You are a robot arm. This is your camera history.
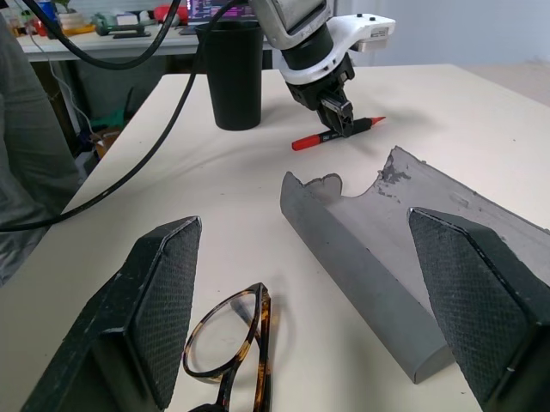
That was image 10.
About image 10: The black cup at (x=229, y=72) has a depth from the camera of 0.373 m.
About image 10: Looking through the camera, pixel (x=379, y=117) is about 0.440 m away.
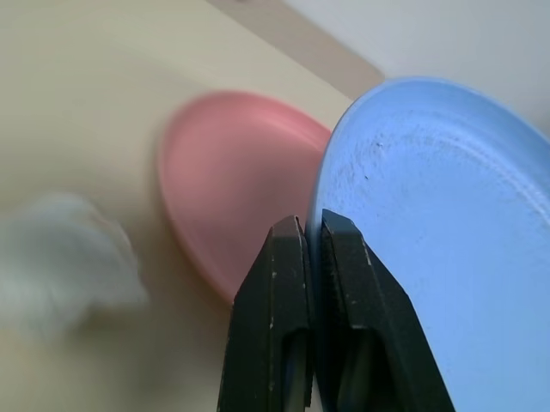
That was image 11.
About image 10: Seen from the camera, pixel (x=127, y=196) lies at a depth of 0.303 m.
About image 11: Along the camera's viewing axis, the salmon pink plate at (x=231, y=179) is 0.227 m out.
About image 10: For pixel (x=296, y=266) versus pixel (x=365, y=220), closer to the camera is pixel (x=296, y=266).
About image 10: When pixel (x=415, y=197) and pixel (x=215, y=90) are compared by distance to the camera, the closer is pixel (x=415, y=197).
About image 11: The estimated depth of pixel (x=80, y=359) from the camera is 0.128 m.
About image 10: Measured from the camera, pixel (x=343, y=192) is 0.295 m away.
